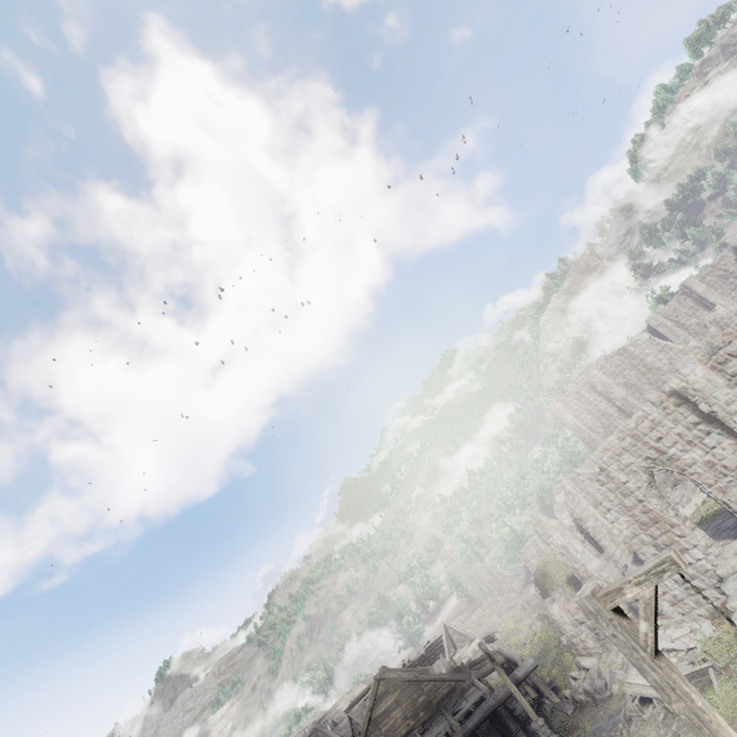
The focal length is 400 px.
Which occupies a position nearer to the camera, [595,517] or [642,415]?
[642,415]

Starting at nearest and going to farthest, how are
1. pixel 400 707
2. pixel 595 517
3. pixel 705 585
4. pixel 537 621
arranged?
pixel 705 585
pixel 400 707
pixel 595 517
pixel 537 621

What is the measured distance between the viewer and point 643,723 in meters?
15.5

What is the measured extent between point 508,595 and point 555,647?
4856 cm

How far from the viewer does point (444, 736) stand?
66.4 ft

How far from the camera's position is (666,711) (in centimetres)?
1477

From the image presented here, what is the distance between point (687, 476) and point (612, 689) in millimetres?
10432

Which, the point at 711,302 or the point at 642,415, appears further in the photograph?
the point at 711,302

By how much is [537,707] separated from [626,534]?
11527 mm

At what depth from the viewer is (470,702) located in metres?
21.3

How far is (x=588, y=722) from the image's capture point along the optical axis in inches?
720

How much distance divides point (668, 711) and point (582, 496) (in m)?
17.0

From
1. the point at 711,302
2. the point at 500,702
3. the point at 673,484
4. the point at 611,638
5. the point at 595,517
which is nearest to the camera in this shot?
the point at 611,638

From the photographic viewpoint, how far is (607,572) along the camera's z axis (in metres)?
25.2

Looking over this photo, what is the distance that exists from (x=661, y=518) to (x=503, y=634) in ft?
147

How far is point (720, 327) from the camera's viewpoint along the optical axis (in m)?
31.1

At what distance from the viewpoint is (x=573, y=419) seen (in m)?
39.8

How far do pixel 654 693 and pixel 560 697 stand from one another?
8.79m

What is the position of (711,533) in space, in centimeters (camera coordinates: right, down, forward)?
(1690, 814, 2045)

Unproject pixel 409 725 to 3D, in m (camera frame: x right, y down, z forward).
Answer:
(2.20, 19.54, 22.23)

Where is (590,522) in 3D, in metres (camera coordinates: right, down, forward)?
(15.91, 11.02, 29.42)

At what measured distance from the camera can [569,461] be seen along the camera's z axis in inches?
3074

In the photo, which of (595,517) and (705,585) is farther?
(595,517)
